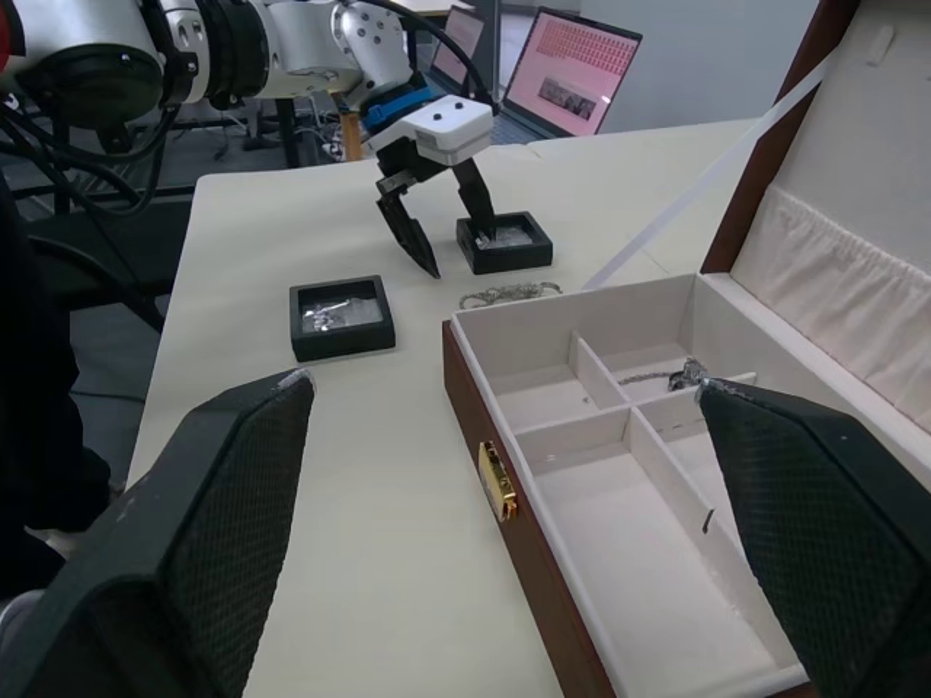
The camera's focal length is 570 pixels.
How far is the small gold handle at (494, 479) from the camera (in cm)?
25.6
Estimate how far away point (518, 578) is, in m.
0.256
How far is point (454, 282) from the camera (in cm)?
46.5
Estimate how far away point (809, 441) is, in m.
0.073
